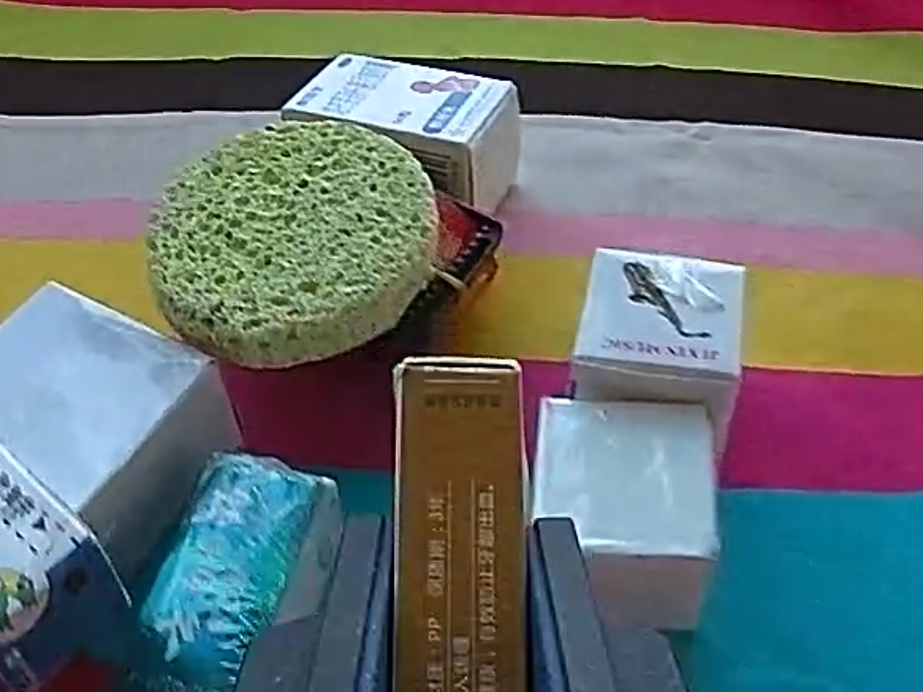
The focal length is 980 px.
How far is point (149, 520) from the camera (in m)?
0.224
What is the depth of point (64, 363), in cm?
23.3
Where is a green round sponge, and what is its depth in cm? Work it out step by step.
Position in the image: (295, 241)
Edge pixels: (154, 289), (432, 196)
Apparent size = sqrt((432 - 154)**2 + (289 - 196)**2) = 293 px
Actual size ~ 7.5 cm
Depth = focal length * actual size / apparent size = 980 * 7.5 / 293 = 25.1 cm
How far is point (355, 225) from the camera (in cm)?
24.8
